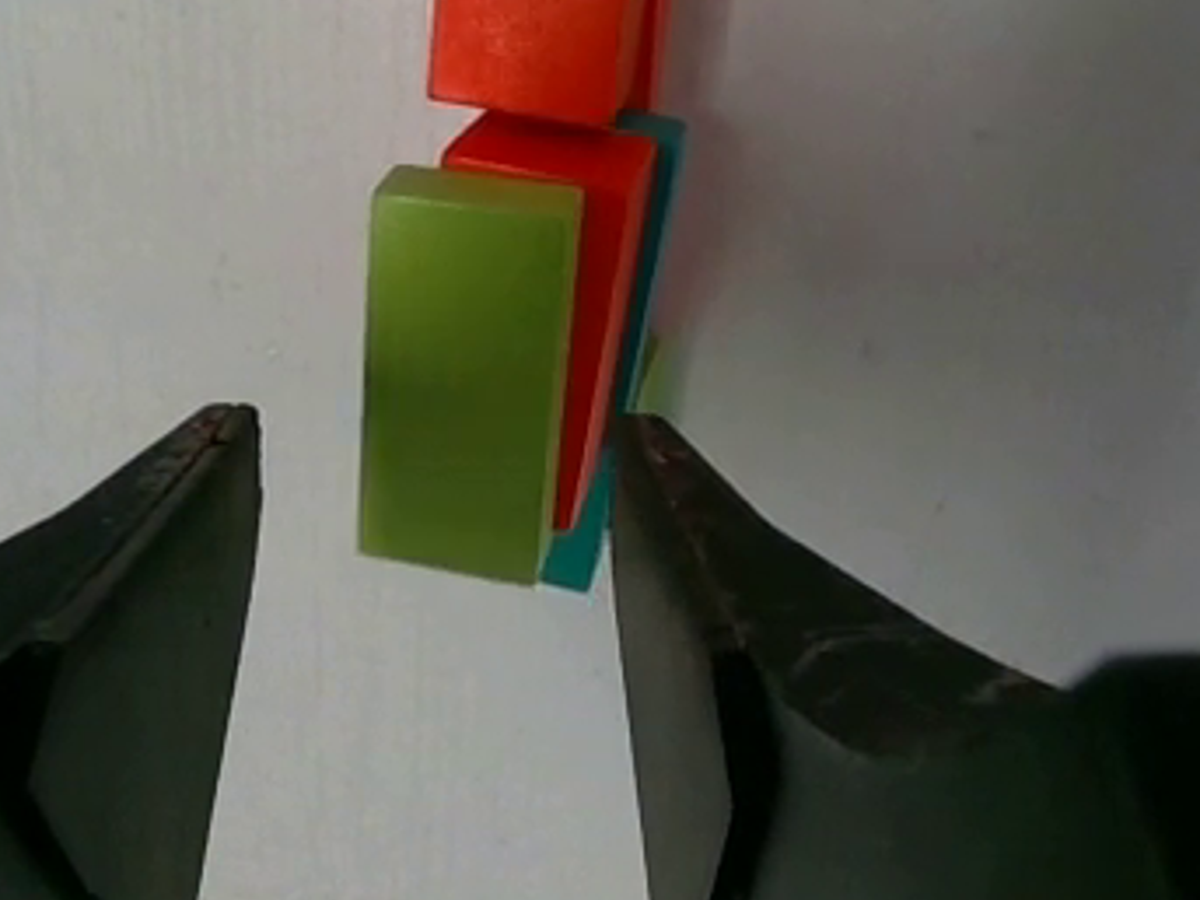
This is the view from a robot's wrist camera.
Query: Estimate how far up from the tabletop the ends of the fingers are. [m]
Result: 0.094 metres
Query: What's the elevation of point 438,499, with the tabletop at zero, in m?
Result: 0.074 metres
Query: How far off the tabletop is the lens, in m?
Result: 0.221 metres
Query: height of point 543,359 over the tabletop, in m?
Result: 0.073 metres
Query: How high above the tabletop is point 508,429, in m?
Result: 0.073 metres
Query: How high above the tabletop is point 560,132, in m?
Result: 0.045 metres
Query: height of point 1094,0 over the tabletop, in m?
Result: 0.000 metres
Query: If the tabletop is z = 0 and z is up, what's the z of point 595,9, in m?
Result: 0.049 metres
